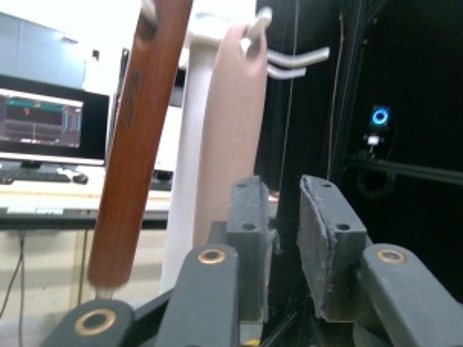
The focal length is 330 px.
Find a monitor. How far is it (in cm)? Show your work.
Position in the image: (31, 123)
Edges: (18, 160), (27, 80)
Apparent size = √((27 - 18)² + (160 - 80)²) = 81 px
True size ≈ 33.7 cm
Distance = focal length · true size / apparent size = 330 · 33.7 / 81 = 137.3 cm
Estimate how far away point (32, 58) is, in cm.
334.6
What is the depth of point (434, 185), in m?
1.152
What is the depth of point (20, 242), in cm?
114.3
